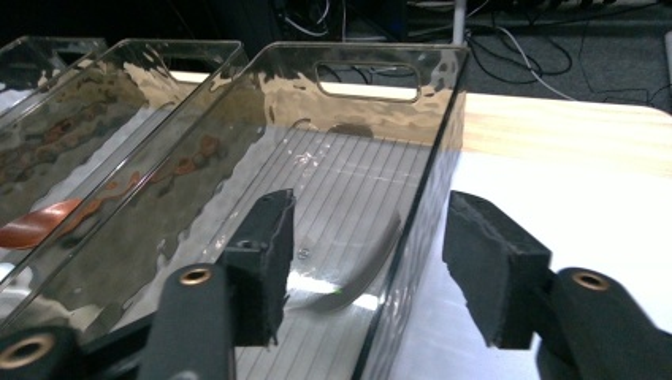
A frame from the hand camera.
### Do you think point column 119, row 97 or point column 577, row 68 is closer to the camera?
[1] point column 119, row 97 [2] point column 577, row 68
1

### How far does point column 281, row 155 lie from the point of view of this shot?
[1] 0.16m [2] 0.29m
2

### camera distance: point column 590, row 27 less than point column 481, row 162?
[1] No [2] Yes
1

### How far is point column 501, row 62 from me, looking through this camera?
[1] 2.37m [2] 1.38m [3] 4.06m [4] 0.80m
2

### Let me know whether point column 217, row 64 is farther from the camera than 0.6m.
[1] No [2] Yes
1

